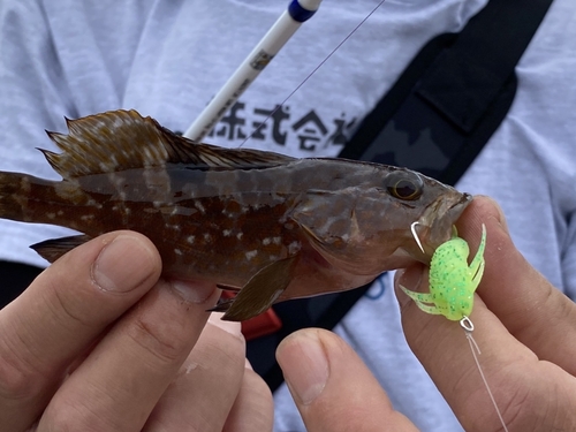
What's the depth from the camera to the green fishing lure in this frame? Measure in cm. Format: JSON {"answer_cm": 15.4}
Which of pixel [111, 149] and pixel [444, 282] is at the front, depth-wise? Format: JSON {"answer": "pixel [444, 282]"}
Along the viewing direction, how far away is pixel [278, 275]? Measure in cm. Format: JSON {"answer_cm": 17.0}
